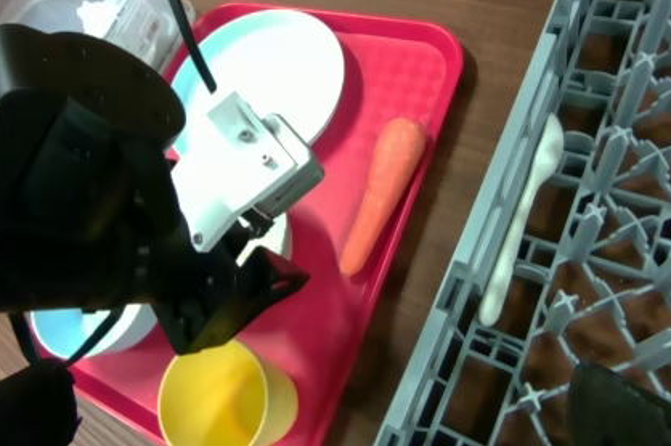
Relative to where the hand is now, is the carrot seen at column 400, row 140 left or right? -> right
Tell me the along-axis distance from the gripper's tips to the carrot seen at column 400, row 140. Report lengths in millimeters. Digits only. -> 312
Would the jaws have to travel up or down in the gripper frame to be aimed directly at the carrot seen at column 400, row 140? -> down
